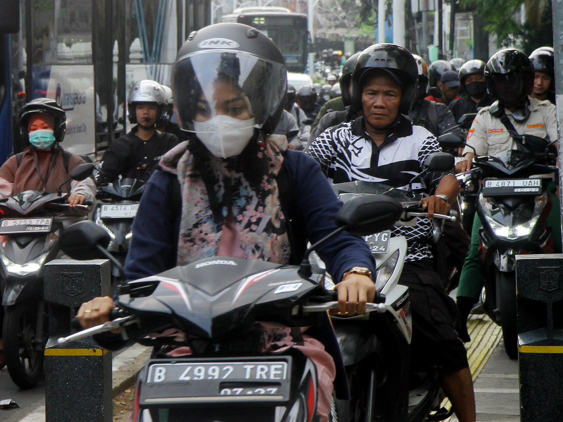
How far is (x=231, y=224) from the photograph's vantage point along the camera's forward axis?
4.93 meters

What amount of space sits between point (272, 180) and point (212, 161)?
0.19 m

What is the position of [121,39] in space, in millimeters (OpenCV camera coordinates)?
(-2129, -2283, 22646)

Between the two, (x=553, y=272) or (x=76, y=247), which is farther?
(x=553, y=272)

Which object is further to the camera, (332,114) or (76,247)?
(332,114)

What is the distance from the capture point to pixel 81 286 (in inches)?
316

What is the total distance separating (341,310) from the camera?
436 centimetres

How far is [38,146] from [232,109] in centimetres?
751

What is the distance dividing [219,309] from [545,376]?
10.9 ft

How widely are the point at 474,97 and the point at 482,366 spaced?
33.1 ft

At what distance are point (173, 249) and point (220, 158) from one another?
1.03ft

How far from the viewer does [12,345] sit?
10664 mm

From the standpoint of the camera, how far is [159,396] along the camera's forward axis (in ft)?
12.4

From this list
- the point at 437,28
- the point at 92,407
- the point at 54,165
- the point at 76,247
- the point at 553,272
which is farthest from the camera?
the point at 437,28

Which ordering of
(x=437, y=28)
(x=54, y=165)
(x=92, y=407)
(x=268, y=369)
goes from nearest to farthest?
(x=268, y=369)
(x=92, y=407)
(x=54, y=165)
(x=437, y=28)

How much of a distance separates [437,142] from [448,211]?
863 millimetres

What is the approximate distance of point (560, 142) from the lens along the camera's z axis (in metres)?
9.57

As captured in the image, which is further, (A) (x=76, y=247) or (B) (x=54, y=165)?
(B) (x=54, y=165)

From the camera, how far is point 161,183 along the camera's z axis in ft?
16.9

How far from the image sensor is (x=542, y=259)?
6.93 meters

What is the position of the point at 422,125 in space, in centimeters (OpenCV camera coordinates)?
(118, -72, 1423)

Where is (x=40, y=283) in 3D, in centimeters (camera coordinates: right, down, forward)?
(-157, 47, 1110)

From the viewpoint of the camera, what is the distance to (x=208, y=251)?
482 cm
